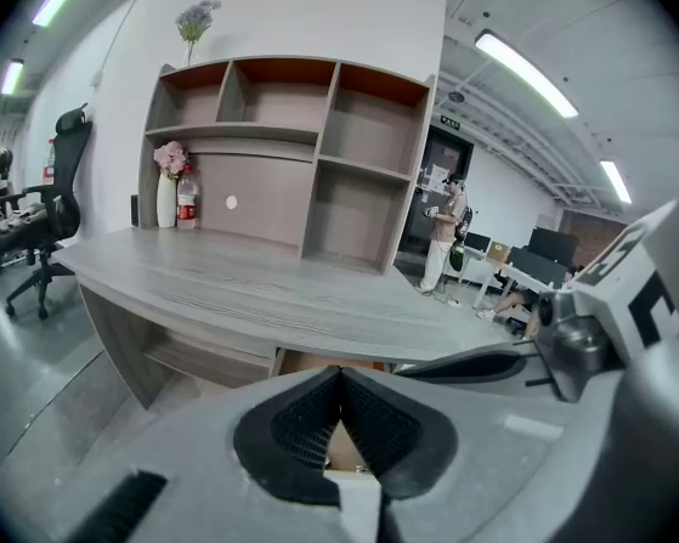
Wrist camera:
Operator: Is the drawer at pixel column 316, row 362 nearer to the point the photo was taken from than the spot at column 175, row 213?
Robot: yes
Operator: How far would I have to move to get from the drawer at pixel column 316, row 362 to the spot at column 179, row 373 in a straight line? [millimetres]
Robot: roughly 908 millimeters
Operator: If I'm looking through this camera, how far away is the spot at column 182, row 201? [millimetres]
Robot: roughly 511 millimeters
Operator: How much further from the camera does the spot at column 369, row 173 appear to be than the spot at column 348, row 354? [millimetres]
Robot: roughly 243 millimeters
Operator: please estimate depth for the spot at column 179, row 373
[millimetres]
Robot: roughly 674 millimeters
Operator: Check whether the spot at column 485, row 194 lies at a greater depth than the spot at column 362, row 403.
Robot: yes
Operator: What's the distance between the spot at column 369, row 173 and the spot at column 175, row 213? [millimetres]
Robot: roughly 689 millimeters
